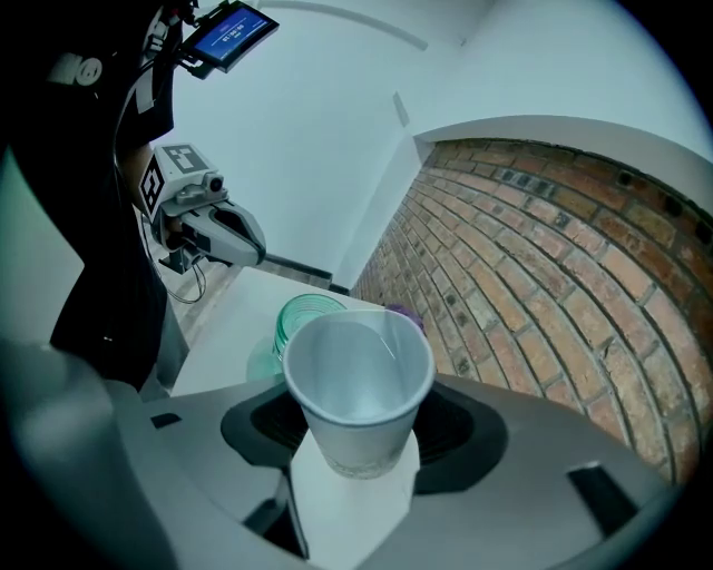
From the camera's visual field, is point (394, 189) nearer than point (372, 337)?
No

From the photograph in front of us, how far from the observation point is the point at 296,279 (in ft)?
5.219

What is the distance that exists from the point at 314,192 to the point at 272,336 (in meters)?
1.209

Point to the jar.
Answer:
(302,317)

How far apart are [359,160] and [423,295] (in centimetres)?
106.1

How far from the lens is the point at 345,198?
4.018ft

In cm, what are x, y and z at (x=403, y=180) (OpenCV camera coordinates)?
(31.3, -74.8, 103.5)

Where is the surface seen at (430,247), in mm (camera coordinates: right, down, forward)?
(303, -171, 668)

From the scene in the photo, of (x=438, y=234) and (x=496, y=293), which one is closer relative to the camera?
(x=496, y=293)

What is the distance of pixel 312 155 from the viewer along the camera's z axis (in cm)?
99.8

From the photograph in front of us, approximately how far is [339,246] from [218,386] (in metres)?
1.398

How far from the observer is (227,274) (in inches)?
46.77

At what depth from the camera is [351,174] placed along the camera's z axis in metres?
1.102

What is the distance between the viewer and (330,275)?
1.723 metres

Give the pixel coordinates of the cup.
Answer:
(357, 380)

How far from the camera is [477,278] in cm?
42.0

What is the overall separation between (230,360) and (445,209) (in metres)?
0.861

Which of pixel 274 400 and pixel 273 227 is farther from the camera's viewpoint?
pixel 273 227

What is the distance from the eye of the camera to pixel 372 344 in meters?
0.111
